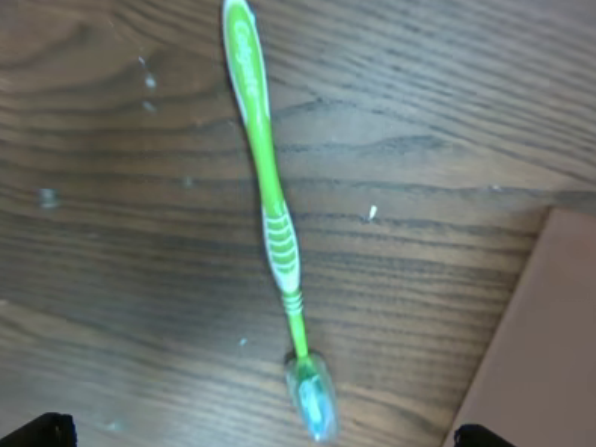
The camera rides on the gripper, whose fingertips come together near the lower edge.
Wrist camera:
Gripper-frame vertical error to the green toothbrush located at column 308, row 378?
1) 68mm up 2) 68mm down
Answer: 2)
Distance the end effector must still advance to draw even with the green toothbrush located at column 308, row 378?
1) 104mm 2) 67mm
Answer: 1)
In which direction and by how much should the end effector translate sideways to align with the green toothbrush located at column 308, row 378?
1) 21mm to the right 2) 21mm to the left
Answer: 1)
